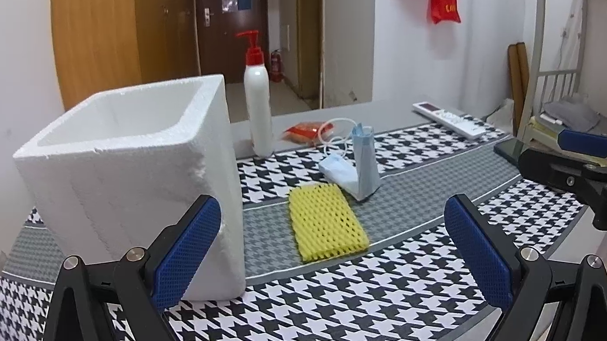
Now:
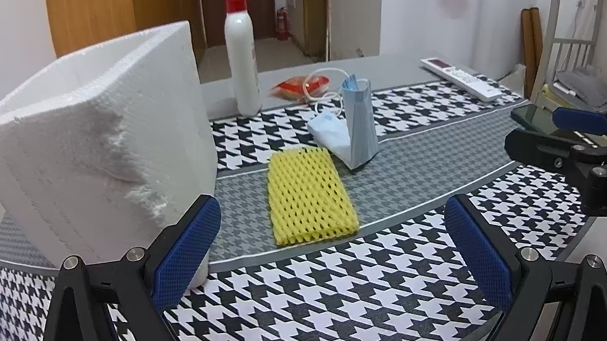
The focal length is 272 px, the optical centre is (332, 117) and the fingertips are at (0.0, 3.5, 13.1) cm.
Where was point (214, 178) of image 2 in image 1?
[241, 209]
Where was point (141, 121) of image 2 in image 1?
[211, 160]
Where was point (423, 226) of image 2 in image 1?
[420, 243]
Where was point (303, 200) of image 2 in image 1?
[322, 225]
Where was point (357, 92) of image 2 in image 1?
[364, 137]
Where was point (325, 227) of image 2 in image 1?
[342, 245]
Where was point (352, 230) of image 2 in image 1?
[364, 248]
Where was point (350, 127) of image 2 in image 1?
[358, 166]
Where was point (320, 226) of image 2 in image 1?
[338, 245]
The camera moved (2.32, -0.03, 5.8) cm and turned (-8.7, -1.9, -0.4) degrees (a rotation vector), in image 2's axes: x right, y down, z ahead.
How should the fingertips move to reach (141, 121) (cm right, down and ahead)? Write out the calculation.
Match in image 1: (211, 160)
Lens distortion: too large to triangulate
Depth by eye ≈ 11.7 cm
Right of the camera ≈ -10.0 cm
Down from the camera ≈ 0.2 cm
From the fingertips = (right, down, depth) - fingertips = (-10.0, 0.2, 11.7) - (0.0, 3.5, 13.1) = (-10.0, -3.3, -1.4) cm
Between the fingers? no
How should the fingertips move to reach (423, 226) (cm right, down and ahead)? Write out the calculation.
Match in image 1: (420, 243)
Lens distortion: too large to triangulate
Depth by eye ≈ 21.4 cm
Right of the camera ≈ 7.9 cm
Down from the camera ≈ 9.6 cm
From the fingertips = (right, down, depth) - fingertips = (7.9, 9.6, 21.4) - (0.0, 3.5, 13.1) = (7.9, 6.1, 8.3) cm
Between the fingers? no
